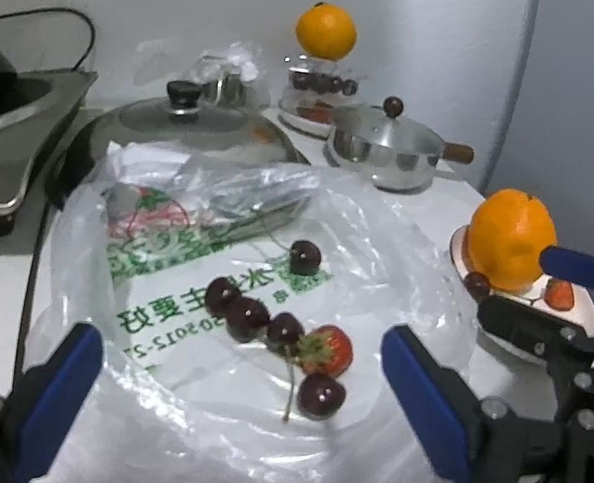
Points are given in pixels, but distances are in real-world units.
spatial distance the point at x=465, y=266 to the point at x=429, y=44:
58.4 centimeters.
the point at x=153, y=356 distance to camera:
22.2 centimeters.
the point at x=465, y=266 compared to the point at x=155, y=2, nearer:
The point at x=465, y=266.
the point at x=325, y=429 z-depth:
20.4 centimeters.
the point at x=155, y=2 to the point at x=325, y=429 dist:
66.3 centimeters.
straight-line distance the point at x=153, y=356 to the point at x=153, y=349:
0.6 centimeters.
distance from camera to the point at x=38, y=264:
26.0 centimeters.
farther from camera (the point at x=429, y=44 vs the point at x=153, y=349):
The point at x=429, y=44.
